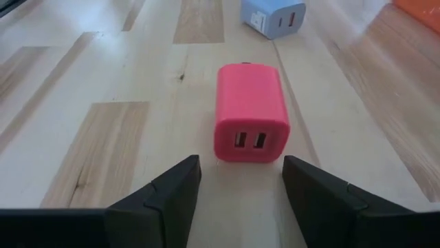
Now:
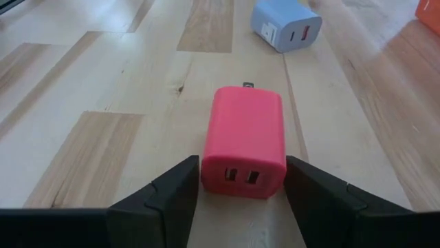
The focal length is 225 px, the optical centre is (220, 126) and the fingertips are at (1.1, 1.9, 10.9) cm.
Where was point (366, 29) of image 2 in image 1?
[346, 14]
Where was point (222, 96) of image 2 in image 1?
[225, 72]
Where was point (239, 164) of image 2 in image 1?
[248, 126]
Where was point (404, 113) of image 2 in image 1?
[387, 83]
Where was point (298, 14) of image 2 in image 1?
[283, 2]
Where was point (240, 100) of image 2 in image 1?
[241, 74]
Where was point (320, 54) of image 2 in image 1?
[306, 38]
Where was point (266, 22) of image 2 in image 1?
[255, 11]
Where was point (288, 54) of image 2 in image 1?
[277, 40]
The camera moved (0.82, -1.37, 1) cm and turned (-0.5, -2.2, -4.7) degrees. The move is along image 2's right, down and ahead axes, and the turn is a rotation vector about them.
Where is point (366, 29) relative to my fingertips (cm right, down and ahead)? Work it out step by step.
Same point in image 1: (346, 14)
Lens distortion: small
Without the rotation = (346, 14) rotated by (0.5, 2.2, 4.7) degrees = (367, 20)
Shift in y = 20 − 29 = -9 px, too small to triangulate
Depth ≈ 21.9 cm
Right of the camera = (x − centre x) × depth / focal length = (366 − 220) × 21.9 / 225 = 14.2 cm
Down from the camera = (y − centre y) × depth / focal length = (29 − 126) × 21.9 / 225 = -9.4 cm
From the fingertips = (right, down, depth) − fingertips = (14.2, -9.4, 21.9) − (1.1, 1.9, 10.9) = (13.1, -11.3, 11.0) cm
Between the fingers? no
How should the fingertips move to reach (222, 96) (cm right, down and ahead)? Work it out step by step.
Same point in image 1: (225, 72)
Lens distortion: small
Without the rotation = (225, 72) rotated by (0.5, 2.2, 4.7) degrees = (238, 71)
Shift in y = 71 − 96 = -25 px
Pixels from centre = 71 − 126 = -55 px
Depth = (focal length × move down − pixels from centre × move ahead) / shift = (225 × (-1.37) − (-55) × 1) / (-25) = (-308.25 − (-55)) / (-25) = -253.25 / (-25) = 10.1 cm
Right of the camera = (x − centre x) × depth / focal length = (222 − 220) × 10.1 / 225 = 0.1 cm
Down from the camera = (y − centre y) × depth / focal length = (96 − 126) × 10.1 / 225 = -1.3 cm
From the fingertips = (right, down, depth) − fingertips = (0.1, -1.3, 10.1) − (1.1, 1.9, 10.9) = (-1.0, -3.2, -0.8) cm
Between the fingers? no
